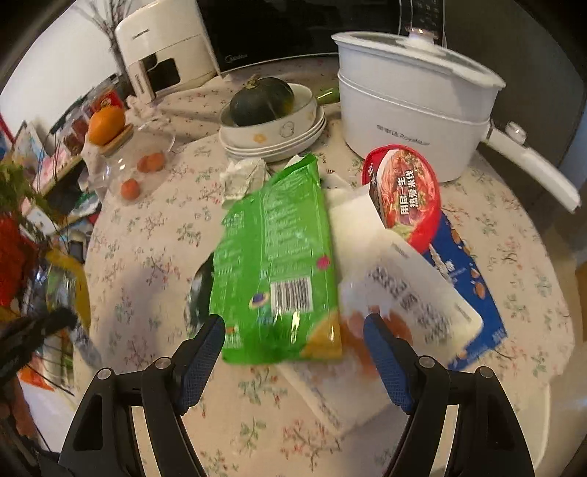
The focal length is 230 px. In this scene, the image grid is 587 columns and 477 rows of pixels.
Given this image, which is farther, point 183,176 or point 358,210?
point 183,176

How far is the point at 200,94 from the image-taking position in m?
0.362

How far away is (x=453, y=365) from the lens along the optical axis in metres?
0.141

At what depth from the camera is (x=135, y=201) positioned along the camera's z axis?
1.119 ft

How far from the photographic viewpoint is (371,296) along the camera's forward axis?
0.449 ft

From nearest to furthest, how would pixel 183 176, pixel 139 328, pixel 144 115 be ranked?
pixel 139 328
pixel 183 176
pixel 144 115

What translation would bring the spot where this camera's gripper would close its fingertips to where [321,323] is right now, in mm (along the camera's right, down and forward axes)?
(16, 5, 11)

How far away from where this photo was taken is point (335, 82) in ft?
1.177

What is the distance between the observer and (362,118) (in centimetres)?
22.7

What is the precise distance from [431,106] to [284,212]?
0.189 m

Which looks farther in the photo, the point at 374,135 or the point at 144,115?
the point at 144,115

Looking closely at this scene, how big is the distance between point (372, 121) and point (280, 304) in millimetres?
225

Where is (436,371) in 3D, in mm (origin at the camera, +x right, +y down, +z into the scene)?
(52, 42, 63)

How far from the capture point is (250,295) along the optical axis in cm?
17.5

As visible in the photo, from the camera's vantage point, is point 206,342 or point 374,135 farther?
point 374,135

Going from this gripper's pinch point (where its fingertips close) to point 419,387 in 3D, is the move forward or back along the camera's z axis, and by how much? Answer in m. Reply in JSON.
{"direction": "back", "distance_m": 0.069}

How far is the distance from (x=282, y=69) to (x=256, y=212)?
0.353 metres

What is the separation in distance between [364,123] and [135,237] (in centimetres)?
37.1

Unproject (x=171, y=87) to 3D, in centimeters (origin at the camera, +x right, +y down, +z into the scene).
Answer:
(-28.8, -39.5, 35.5)

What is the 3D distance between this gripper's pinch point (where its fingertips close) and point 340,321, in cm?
3.1

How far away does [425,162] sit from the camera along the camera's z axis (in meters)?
0.150

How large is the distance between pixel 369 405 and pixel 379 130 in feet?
0.915

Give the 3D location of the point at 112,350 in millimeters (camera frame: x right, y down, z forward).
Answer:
(-247, 126, 211)

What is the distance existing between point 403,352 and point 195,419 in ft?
0.696

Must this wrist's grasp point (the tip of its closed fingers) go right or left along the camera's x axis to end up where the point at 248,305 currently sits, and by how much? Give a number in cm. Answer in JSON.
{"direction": "left", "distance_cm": 3.7}

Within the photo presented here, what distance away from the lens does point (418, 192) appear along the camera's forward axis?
153mm

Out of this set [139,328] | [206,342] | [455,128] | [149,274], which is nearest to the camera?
[206,342]
